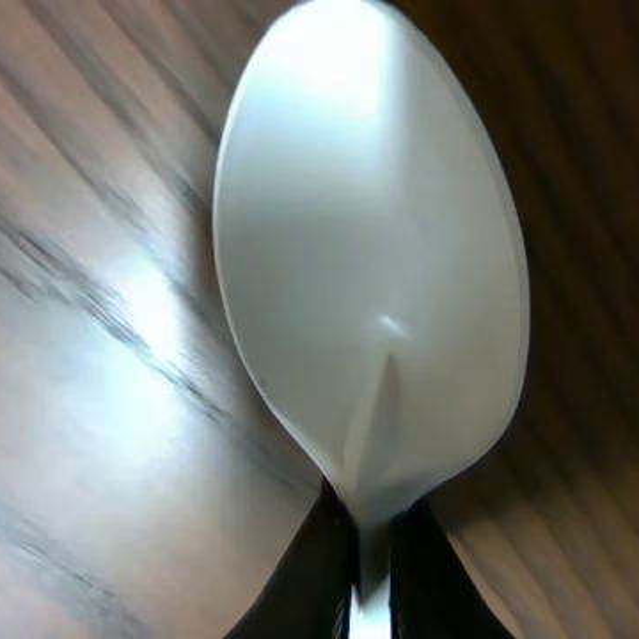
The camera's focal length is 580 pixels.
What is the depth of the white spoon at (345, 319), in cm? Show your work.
Physical span ≈ 4.0 cm
Endpoints: (242, 354), (523, 260)
Apparent span = √((523 − 242)² + (354 − 260)²) = 296 px
Depth = focal length × physical span / apparent span = 580 × 4.0 / 296 = 7.8 cm
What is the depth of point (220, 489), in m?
0.09
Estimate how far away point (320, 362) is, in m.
0.08
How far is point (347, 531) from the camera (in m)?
0.08
